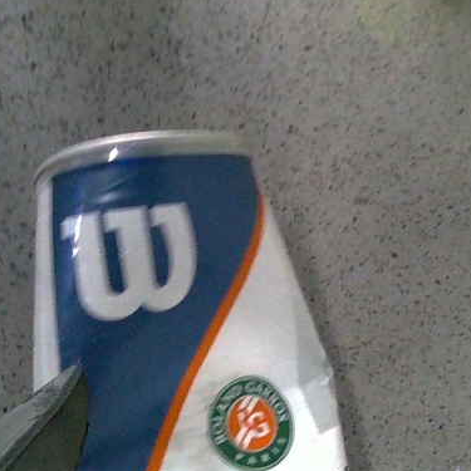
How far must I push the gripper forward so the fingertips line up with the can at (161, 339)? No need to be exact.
Approximately 4 centimetres.
